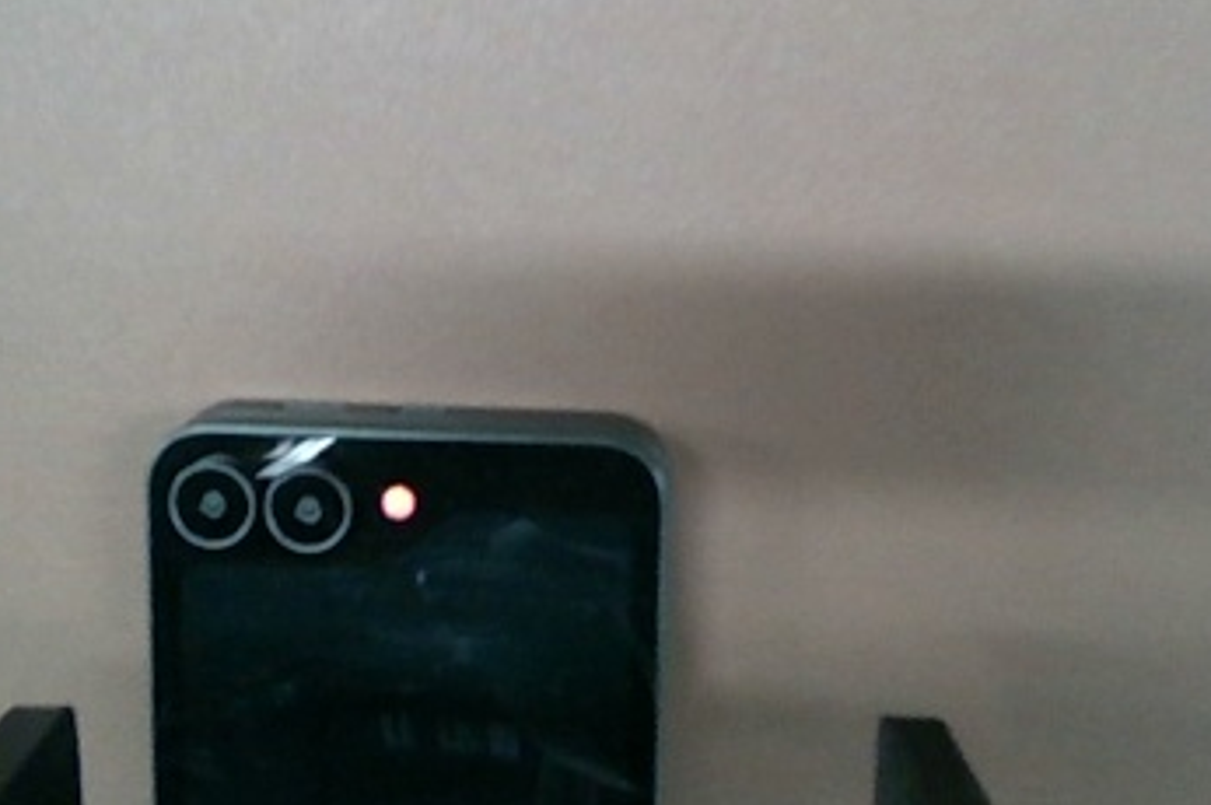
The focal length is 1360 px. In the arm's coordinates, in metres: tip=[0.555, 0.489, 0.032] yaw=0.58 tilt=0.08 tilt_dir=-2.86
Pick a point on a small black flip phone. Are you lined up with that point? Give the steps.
Small black flip phone: at (407, 701)
Where the gripper would land: (511, 677)
Gap right in the image ≈ -0.014 m
Gap up in the image ≈ -0.004 m
Image right, in the arm's axes = (cos(yaw), sin(yaw)) = (cos(0.58), sin(0.58)) = (0.836, 0.548)
Image up, in the arm's axes = (-sin(yaw), cos(yaw)) = (-0.548, 0.836)
Move = gap right × image right + gap up × image up = -0.014 × (0.836, 0.548) + (-0.004) × (-0.548, 0.836) = (-0.010, -0.011) m
New position = tip + move = (0.555, 0.489) + (-0.010, -0.011) = (0.545, 0.478) m
Length of the move = √((-0.010)² + (-0.011)²) = 0.015 m
Lined up (within 0.02 m)? 0.015 < 0.02, so yes
